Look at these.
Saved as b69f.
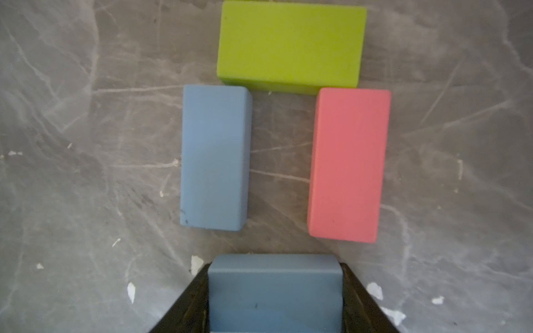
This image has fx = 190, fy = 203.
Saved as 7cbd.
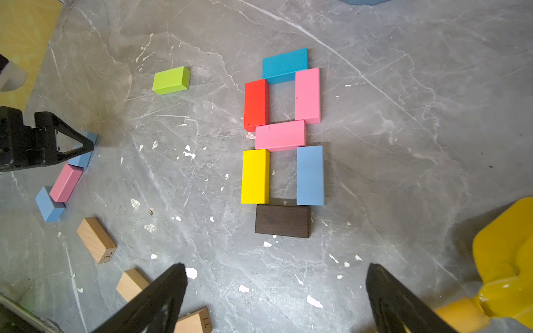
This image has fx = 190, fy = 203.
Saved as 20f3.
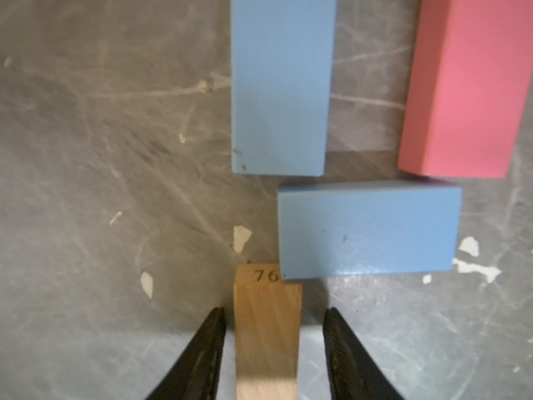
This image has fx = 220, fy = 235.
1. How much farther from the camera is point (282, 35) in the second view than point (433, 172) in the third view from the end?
18.1 centimeters
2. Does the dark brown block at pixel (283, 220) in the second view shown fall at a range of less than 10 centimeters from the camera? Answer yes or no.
no
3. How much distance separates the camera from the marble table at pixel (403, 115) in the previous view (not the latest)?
approx. 19.8 centimeters
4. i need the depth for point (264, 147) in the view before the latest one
approx. 22.4 centimeters
